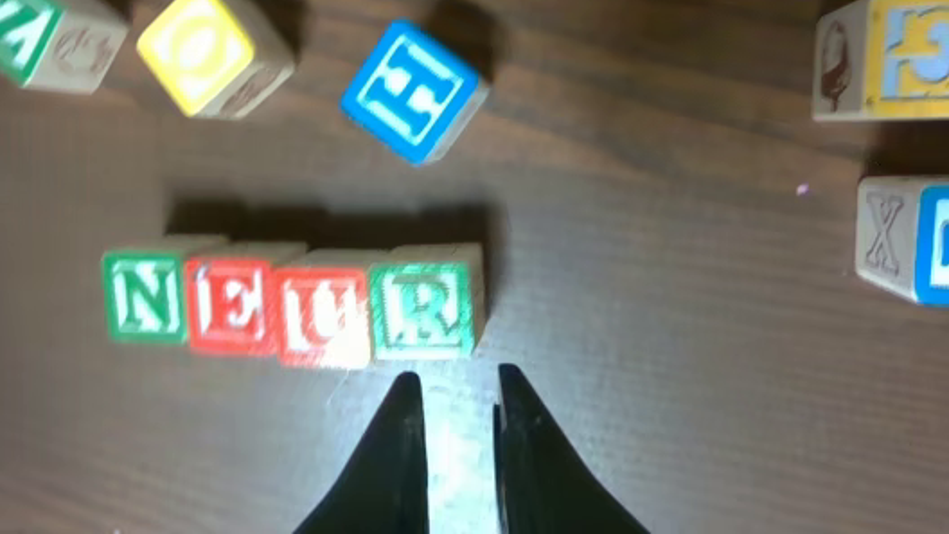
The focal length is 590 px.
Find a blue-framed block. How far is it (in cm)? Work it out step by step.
Position in the image: (416, 85)
Edge pixels: (379, 138), (446, 49)
Span in pixels = sqrt((446 - 379)^2 + (138 - 49)^2) = 111 px
Actual span: about 3.1 cm
Depth = focal length * actual span / span in pixels = 590 * 3.1 / 111 = 16.5 cm
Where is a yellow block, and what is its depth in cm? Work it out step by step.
Position in the image: (195, 47)
Edge pixels: (164, 11), (228, 84)
Span in pixels = sqrt((228 - 164)^2 + (84 - 11)^2) = 97 px
Actual span: about 3.0 cm
Depth = focal length * actual span / span in pixels = 590 * 3.0 / 97 = 18.2 cm
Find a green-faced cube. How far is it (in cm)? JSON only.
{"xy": [44, 29], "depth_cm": 18.4}
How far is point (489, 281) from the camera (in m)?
0.197
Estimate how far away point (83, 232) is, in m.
0.226
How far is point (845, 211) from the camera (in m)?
0.174
